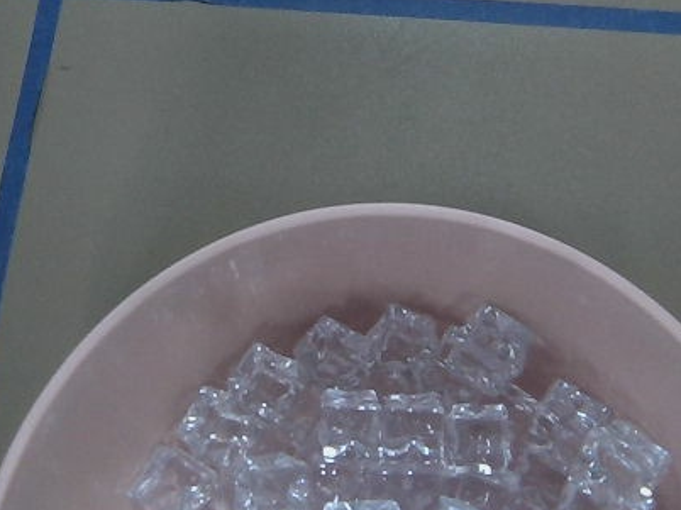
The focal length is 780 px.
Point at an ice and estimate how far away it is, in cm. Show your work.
Pixel: (173, 488)
Endpoints: (145, 471), (206, 507)
Span in the image = sqrt((206 - 145)**2 + (507 - 471)**2) = 71 px
Actual span ~ 2.2 cm
Depth = focal length * actual span / span in the image = 780 * 2.2 / 71 = 24.2 cm
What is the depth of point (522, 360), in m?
0.250
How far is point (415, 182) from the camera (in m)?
0.308
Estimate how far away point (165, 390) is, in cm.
24.4
